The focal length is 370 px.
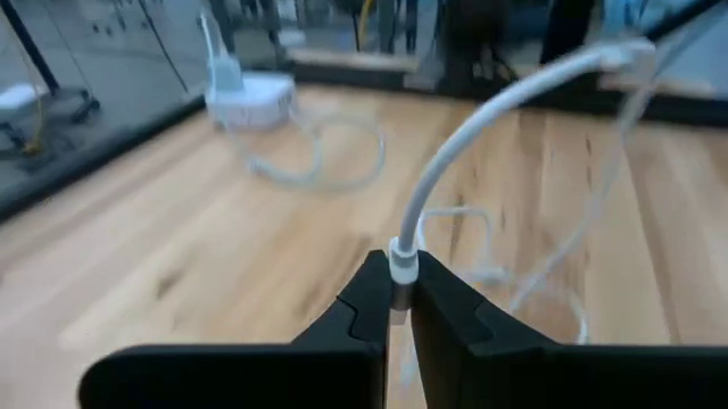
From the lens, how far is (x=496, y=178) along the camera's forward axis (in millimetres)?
390

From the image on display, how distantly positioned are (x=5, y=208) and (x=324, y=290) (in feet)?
1.145

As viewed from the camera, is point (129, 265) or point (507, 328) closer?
point (507, 328)

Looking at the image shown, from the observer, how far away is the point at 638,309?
0.837ft

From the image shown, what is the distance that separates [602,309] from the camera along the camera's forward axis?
0.843 feet

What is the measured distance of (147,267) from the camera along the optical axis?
0.311 metres

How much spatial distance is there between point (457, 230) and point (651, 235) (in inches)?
6.39

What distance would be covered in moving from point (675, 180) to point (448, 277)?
1.349 ft

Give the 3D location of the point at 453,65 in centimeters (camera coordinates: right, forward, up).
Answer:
(12.9, 55.0, 21.3)

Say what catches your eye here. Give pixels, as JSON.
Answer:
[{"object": "white USB cable", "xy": [478, 119]}]

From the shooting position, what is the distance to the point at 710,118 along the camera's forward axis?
0.443 meters

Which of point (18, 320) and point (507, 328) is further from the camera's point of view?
point (18, 320)

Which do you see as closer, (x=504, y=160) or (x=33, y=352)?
(x=33, y=352)

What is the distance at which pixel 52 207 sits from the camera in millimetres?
386

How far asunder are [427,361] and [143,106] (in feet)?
9.628

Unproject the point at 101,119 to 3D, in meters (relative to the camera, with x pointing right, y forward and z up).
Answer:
(-1.688, 2.319, 0.558)

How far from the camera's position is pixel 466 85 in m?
0.552

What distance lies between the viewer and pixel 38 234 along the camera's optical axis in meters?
0.348
